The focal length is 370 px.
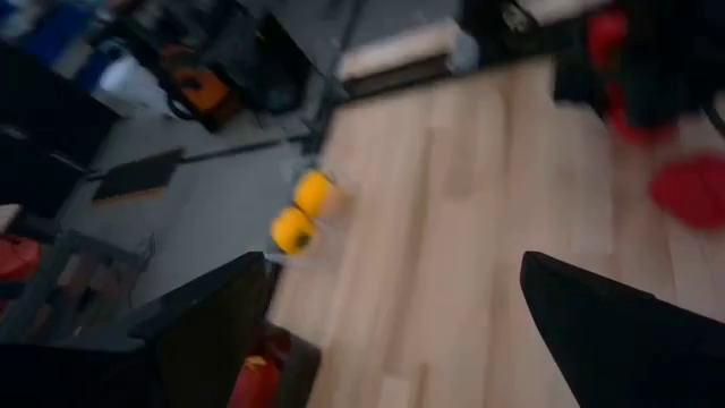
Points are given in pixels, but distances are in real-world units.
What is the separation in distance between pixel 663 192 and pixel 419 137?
0.38 metres

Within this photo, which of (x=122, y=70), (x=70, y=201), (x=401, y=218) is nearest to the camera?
(x=401, y=218)

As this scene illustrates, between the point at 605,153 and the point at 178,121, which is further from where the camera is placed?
the point at 178,121

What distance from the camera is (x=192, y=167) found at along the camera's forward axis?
2.91 m

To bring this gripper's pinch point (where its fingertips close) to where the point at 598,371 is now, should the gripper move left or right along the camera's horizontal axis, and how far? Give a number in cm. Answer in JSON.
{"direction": "right", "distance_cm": 4.0}

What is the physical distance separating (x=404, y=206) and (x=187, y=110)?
9.305ft

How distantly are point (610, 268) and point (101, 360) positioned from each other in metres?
0.49

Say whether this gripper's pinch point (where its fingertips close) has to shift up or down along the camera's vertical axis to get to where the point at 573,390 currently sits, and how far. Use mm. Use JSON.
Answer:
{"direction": "down", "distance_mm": 24}

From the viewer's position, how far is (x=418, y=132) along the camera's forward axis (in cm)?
68.4

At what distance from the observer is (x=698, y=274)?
1.228 ft

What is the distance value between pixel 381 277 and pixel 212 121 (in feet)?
9.25

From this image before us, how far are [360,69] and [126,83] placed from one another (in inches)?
127.57

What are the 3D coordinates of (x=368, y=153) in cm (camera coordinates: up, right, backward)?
(10.7, 0.7, -72.7)

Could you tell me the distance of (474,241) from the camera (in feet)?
1.71

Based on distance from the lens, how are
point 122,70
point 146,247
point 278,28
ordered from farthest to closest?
point 122,70 > point 146,247 > point 278,28

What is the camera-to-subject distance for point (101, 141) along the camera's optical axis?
4.04 m

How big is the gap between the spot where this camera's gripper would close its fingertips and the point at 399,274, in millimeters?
457

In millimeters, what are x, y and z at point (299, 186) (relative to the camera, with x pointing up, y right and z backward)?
(39, -118, -662)

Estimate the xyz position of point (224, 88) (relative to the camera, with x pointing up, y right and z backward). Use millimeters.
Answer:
(896, -1056, -2751)

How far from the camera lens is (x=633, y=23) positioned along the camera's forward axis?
329 mm

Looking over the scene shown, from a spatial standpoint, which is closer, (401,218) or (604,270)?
(604,270)

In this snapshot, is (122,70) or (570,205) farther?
(122,70)

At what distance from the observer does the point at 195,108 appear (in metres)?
2.85

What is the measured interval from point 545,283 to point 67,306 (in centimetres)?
297.1

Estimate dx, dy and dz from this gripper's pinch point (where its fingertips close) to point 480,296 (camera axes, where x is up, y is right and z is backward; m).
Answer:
(-0.096, 0.141, -0.369)

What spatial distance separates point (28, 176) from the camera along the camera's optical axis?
3.49m

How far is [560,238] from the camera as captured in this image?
1.516 ft
